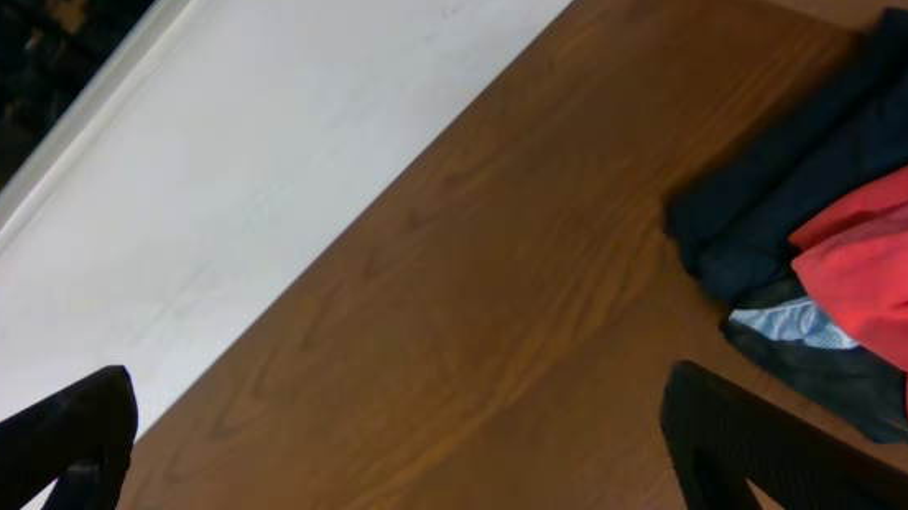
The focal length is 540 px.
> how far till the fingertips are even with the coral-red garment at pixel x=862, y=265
around 22.5 cm
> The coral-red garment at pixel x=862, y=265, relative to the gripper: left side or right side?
right
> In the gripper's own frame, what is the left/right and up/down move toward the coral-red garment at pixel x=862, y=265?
right by 29.9 cm, down by 10.2 cm
